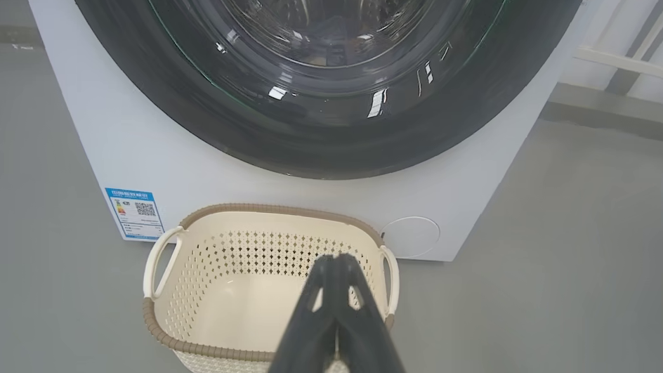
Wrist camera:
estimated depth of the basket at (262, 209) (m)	0.505
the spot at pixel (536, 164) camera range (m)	0.989
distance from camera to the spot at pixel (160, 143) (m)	0.449
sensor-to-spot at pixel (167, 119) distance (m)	0.427
